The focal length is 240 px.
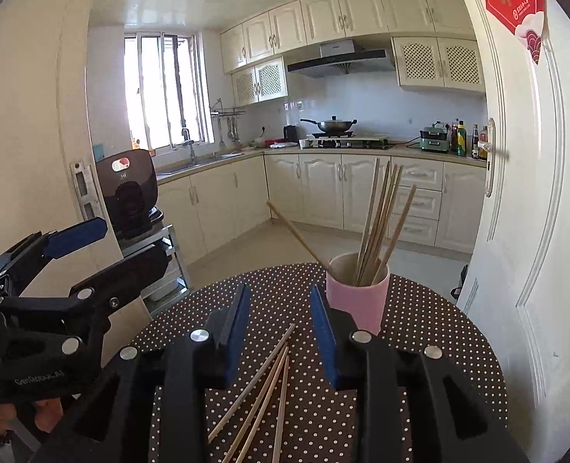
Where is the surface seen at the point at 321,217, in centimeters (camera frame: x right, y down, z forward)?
(31.2, -11.8, 204.5)

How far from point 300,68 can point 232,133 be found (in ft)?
3.48

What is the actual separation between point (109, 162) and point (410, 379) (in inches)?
34.57

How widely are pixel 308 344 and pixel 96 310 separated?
10.65 inches

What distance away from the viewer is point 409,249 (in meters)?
1.64

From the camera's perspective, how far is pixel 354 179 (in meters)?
1.71

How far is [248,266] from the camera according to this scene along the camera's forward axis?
1.67 metres

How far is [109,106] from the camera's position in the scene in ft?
4.31

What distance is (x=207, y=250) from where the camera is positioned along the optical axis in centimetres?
176.2

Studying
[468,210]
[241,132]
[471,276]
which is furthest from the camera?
[241,132]

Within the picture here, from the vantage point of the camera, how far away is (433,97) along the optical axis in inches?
56.60

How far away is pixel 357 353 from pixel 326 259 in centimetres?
162.0

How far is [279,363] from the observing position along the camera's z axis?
25.9cm

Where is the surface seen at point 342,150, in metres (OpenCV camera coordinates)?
(0.428, -0.595, 1.670)

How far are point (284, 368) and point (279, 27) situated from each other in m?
2.39

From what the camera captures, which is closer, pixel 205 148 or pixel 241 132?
pixel 205 148

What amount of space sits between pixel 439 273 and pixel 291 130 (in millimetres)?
1874

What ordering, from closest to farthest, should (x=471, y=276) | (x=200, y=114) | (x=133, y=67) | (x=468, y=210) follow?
(x=471, y=276), (x=468, y=210), (x=133, y=67), (x=200, y=114)

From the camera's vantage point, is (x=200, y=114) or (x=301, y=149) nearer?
(x=301, y=149)

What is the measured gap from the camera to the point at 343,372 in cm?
6.8

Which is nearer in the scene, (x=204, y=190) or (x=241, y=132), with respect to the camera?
(x=204, y=190)

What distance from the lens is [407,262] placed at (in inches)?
58.69

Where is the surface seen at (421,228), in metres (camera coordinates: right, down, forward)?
(0.990, -0.021, 1.539)
